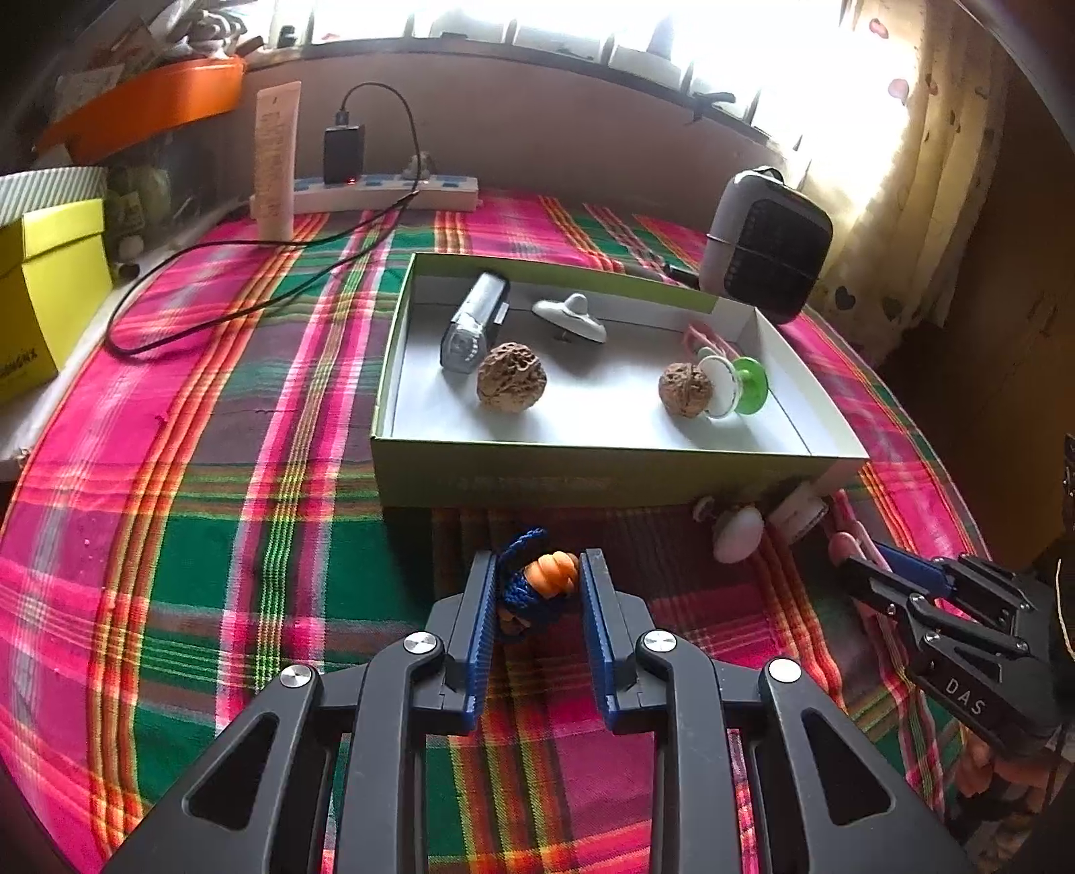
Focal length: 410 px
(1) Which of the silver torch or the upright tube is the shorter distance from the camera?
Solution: silver torch
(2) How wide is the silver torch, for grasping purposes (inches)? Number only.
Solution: 0.8
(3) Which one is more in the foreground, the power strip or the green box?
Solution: green box
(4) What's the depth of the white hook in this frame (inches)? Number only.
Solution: 8.3
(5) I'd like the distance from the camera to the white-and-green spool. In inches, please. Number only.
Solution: 7.6
